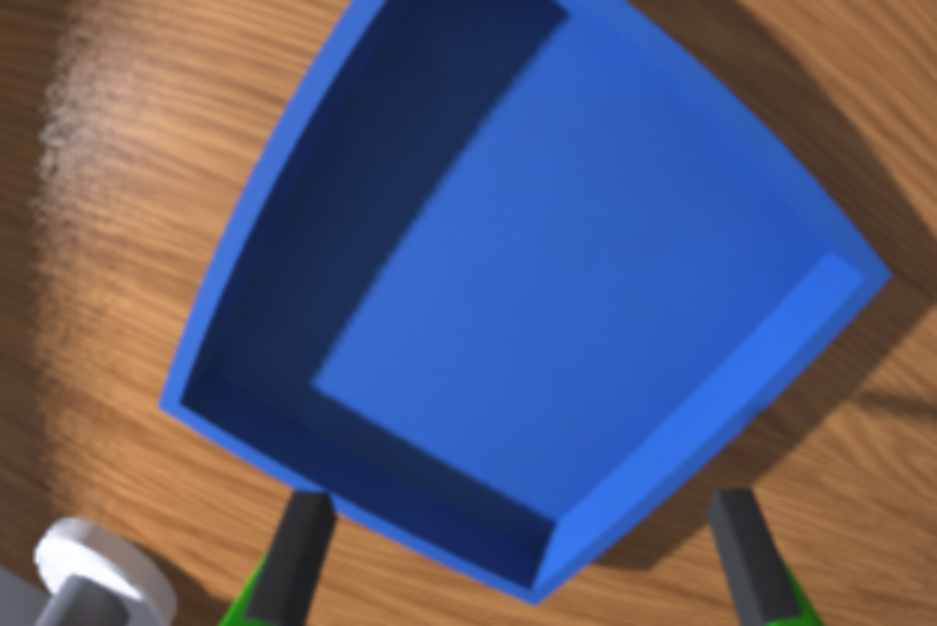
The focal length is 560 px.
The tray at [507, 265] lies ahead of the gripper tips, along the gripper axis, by eight centimetres.
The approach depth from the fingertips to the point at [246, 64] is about nine centimetres.
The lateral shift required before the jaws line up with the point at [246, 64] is eight centimetres left.
